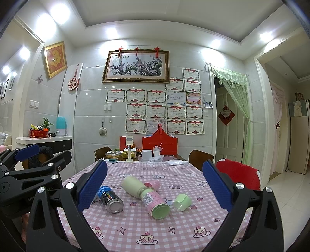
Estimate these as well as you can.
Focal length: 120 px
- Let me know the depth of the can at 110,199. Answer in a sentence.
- It's about 0.32 m away.
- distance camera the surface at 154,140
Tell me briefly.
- Roughly 1.37 m.
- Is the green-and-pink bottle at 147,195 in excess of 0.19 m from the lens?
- yes
